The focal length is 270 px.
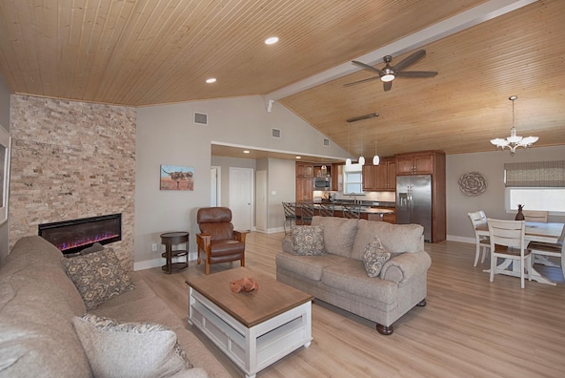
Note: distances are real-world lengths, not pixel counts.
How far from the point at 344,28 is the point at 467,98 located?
3.13m

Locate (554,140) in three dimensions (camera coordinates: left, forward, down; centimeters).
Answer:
(-569, 550, -100)

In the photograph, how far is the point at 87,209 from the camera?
402cm

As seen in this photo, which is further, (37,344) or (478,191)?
(478,191)

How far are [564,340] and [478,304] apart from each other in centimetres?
82

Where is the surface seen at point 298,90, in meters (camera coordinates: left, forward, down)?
(-0.36, 5.79, -2.12)

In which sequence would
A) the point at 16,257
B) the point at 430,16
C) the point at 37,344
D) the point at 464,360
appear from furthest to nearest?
the point at 430,16 → the point at 464,360 → the point at 16,257 → the point at 37,344

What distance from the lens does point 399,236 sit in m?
3.17

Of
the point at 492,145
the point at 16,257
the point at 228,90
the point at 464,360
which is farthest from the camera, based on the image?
the point at 492,145

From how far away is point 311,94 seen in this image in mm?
6169

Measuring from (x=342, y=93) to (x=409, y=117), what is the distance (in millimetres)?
1593

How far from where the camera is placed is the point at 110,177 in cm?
428

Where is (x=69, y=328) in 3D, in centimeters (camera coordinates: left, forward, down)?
(87, 113, 57)

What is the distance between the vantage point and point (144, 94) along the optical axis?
400 cm

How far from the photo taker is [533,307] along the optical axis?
10.3ft

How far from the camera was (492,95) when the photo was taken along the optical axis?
181 inches

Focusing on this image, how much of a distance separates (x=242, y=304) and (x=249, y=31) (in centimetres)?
259

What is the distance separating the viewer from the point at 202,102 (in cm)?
538

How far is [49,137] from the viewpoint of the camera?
3.65 metres

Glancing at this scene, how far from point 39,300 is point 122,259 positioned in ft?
12.3

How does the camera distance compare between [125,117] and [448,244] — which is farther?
[448,244]

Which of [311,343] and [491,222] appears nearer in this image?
[311,343]

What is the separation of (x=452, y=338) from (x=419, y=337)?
0.97ft
